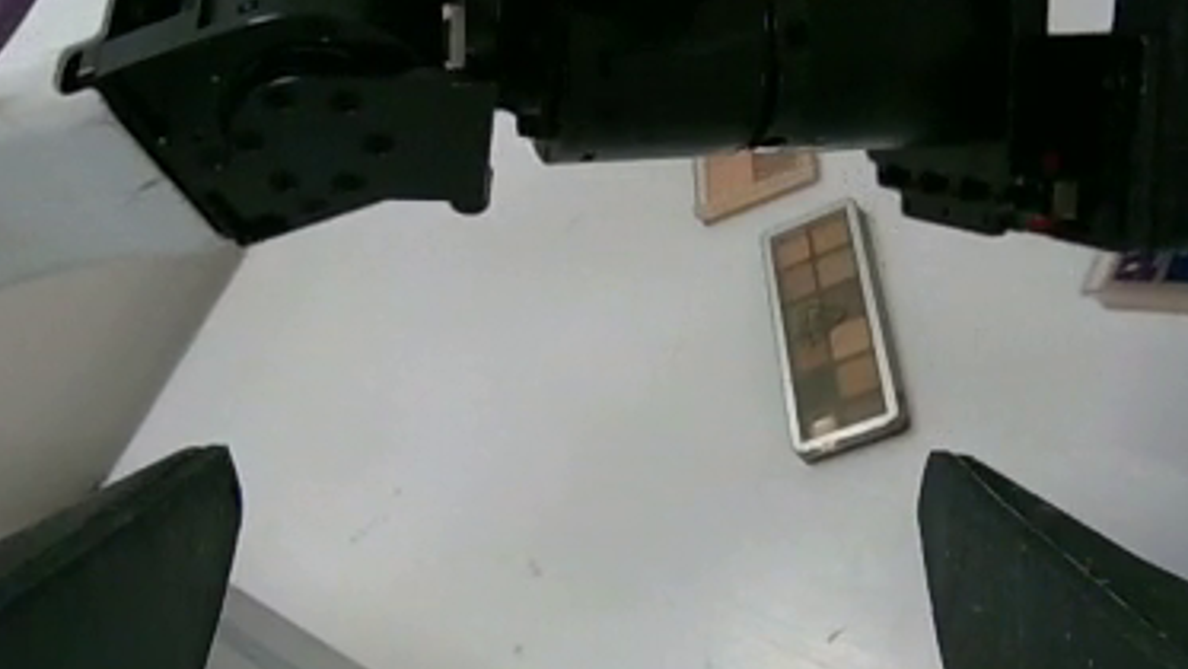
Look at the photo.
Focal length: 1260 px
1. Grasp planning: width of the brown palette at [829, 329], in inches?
Somewhere near 2.1 in.
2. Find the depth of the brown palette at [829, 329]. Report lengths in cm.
Somewhere near 58.5 cm.
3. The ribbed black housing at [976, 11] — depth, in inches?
Roughly 11.2 in from the viewpoint.
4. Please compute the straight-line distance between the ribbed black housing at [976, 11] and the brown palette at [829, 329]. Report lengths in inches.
~12.2 in
